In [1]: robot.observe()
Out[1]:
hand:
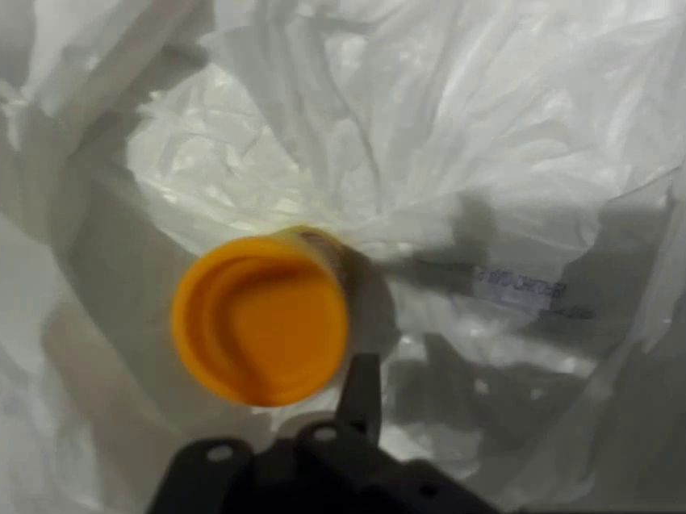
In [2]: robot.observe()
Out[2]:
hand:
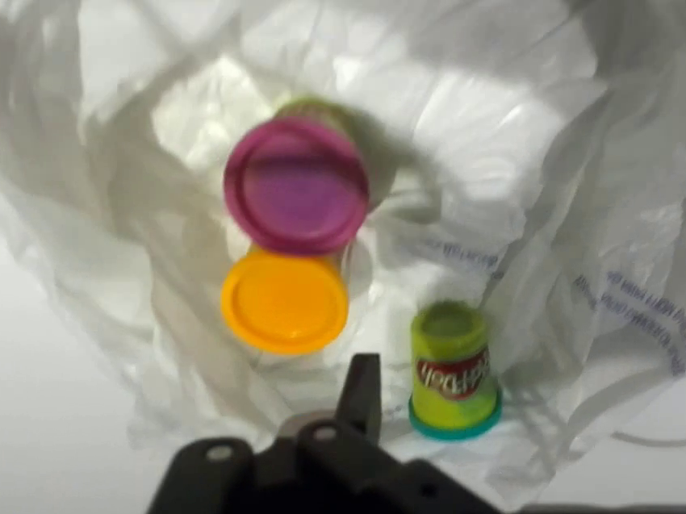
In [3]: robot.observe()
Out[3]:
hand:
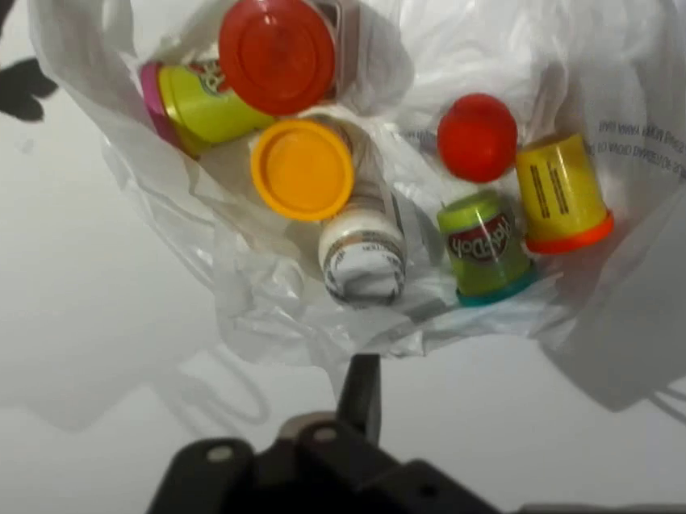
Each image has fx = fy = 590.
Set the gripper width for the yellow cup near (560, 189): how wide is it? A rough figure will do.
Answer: About 42 mm.
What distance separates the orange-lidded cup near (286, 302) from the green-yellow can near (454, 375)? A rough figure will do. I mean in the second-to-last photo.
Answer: About 96 mm.
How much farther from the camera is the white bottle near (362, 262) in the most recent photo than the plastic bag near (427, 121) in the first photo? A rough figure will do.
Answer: 88 mm.
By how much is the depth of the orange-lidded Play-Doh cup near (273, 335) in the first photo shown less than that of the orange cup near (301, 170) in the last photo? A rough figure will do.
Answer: 126 mm.
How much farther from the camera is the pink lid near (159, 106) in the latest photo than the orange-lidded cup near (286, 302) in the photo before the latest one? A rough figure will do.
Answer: 49 mm.
